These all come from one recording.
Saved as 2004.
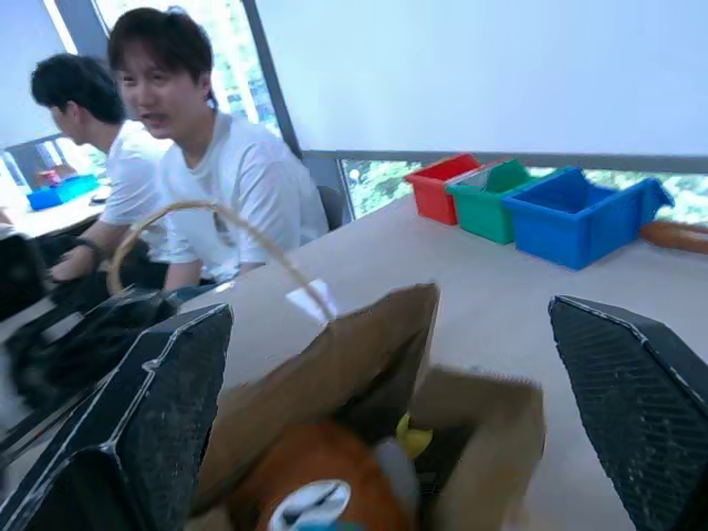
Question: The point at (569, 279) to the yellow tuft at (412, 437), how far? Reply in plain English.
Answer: Straight-line distance, the point at (569, 279) to the yellow tuft at (412, 437): 0.32 m.

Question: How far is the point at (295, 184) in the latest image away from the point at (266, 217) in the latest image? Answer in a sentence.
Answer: Taking depth into account, the point at (295, 184) in the latest image and the point at (266, 217) in the latest image are 0.10 m apart.

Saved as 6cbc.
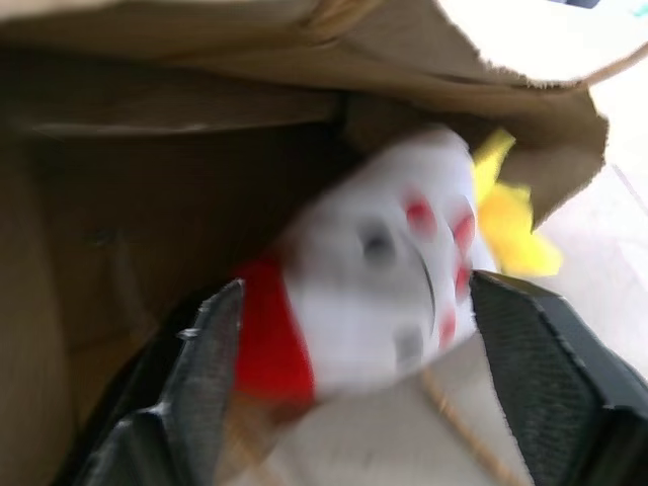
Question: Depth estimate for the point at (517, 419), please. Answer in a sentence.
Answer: Relative to the camera, the point at (517, 419) sits at a depth of 0.08 m.

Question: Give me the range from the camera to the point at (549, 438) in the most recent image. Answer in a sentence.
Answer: Relative to the camera, the point at (549, 438) in the most recent image sits at a depth of 0.07 m.

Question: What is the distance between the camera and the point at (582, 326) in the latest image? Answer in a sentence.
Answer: The camera's distance to the point at (582, 326) in the latest image comes out to 0.07 m.

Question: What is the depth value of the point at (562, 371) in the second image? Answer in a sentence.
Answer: The depth of the point at (562, 371) in the second image is 0.07 m.

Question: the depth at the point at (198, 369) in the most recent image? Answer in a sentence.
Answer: The point at (198, 369) in the most recent image is at a depth of 0.07 m.

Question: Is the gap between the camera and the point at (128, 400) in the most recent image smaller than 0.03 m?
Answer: No.

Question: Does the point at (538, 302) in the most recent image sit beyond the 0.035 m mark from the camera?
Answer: Yes.

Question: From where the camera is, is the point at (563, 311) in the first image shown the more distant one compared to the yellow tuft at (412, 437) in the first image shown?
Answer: No.

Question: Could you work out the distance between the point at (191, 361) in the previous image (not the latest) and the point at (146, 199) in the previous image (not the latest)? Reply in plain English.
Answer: Straight-line distance, the point at (191, 361) in the previous image (not the latest) to the point at (146, 199) in the previous image (not the latest): 1.33 m.

